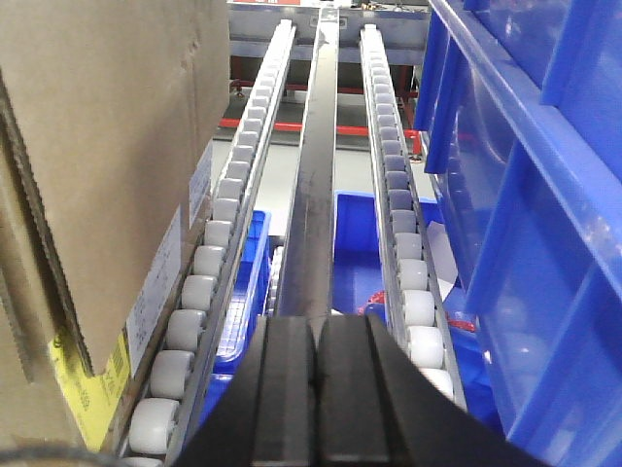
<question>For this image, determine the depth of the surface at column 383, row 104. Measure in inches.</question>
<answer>26 inches.</answer>
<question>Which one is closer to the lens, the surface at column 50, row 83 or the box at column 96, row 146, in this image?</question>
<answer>The surface at column 50, row 83.</answer>
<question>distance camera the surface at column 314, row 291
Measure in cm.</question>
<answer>34 centimeters.</answer>
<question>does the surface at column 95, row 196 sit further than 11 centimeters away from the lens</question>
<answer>Yes.</answer>
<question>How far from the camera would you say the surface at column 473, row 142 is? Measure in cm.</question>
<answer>38 centimeters.</answer>
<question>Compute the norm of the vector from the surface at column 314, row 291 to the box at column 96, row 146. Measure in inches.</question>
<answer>8 inches.</answer>
